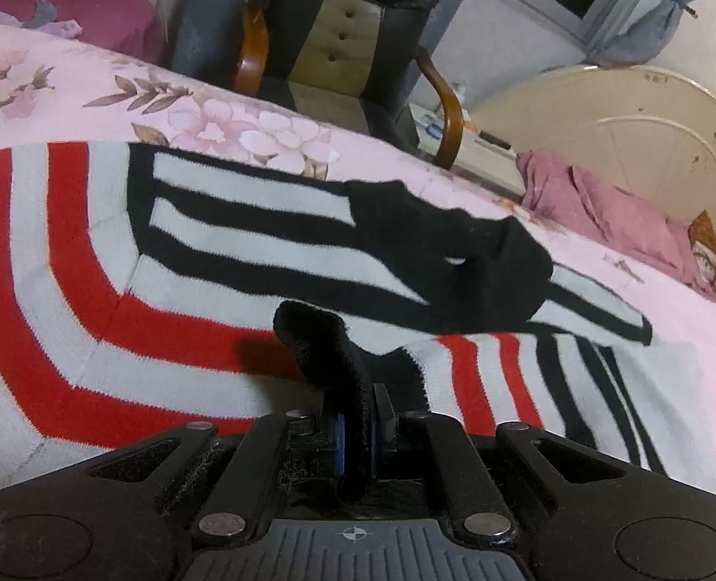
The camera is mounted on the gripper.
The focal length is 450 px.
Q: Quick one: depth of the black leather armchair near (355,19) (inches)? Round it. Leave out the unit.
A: 41
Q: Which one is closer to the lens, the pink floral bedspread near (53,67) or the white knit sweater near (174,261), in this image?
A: white knit sweater
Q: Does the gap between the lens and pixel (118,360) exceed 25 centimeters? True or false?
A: False
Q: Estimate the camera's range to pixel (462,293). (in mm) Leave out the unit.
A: 250
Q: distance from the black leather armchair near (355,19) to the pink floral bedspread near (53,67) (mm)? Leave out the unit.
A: 1005
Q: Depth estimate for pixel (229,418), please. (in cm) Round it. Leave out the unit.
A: 15
